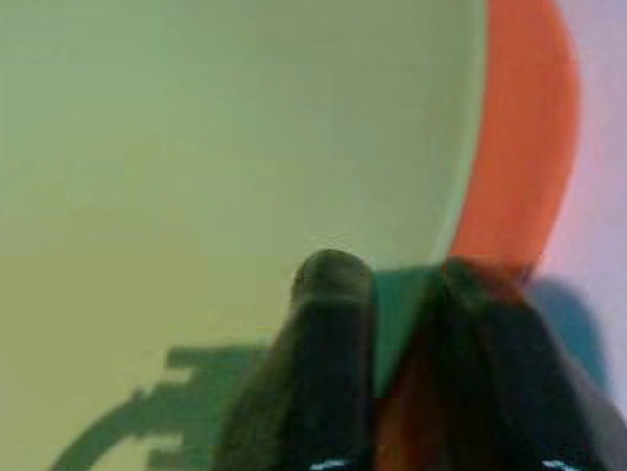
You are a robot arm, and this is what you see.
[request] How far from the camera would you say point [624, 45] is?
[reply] ~12.0 cm.
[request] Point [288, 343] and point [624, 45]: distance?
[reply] ~9.7 cm.
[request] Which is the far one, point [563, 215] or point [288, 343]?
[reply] Point [563, 215].
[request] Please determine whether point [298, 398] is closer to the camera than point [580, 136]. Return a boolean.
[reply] True
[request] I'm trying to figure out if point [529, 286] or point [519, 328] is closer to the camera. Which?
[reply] Point [519, 328].
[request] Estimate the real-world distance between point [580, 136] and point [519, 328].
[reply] ~5.7 cm.
